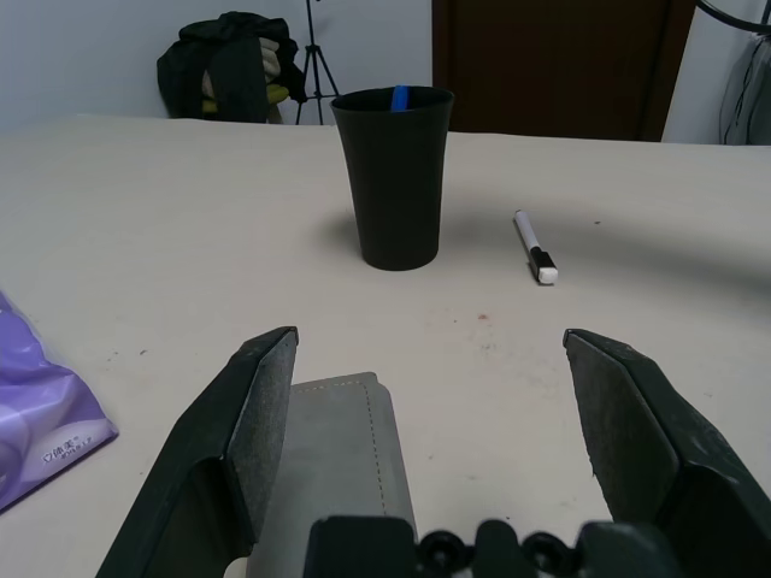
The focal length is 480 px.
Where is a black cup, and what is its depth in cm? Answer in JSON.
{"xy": [394, 149], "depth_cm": 29.7}
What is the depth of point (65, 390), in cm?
20.5
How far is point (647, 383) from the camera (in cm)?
8.9
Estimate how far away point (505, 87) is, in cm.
220.3
